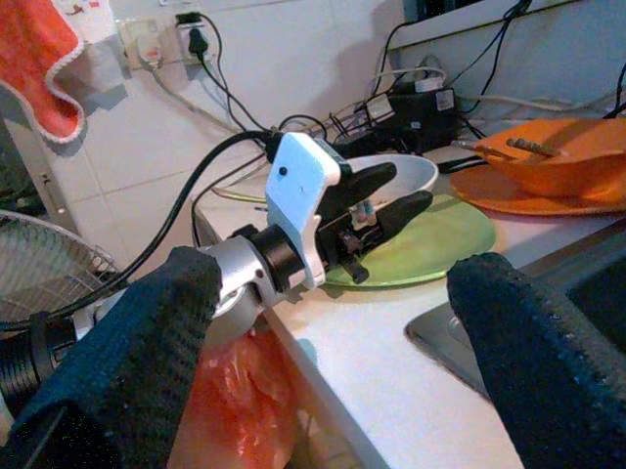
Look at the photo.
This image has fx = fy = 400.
Q1. Please determine how far apart point column 336, row 378 and point column 396, row 223 are. Answer in cm.
A1. 11.6 centimeters

Q2. Depth-wise, which is further back, point column 327, row 170 or point column 234, row 405?
A2. Point column 234, row 405

Q3. Identify the one closer to the camera: point column 336, row 378 or point column 450, row 189.
A3. Point column 336, row 378

Q4. Let me know the depth of point column 107, row 184. Answer in cm.
A4. 76.0 centimeters

Q5. How far away does point column 518, row 379 sit from the point where this was shot (cm)?
A5. 7.5 centimeters

Q6. Quick check: how far is point column 107, row 184 from point column 518, row 379 (cm)?
A6. 81.8 centimeters

Q7. From the camera, how far is point column 396, row 223 (cm)?
A7. 28.8 centimeters

Q8. From point column 450, row 189, how far is point column 327, row 170 (cm)?
A8. 33.6 centimeters

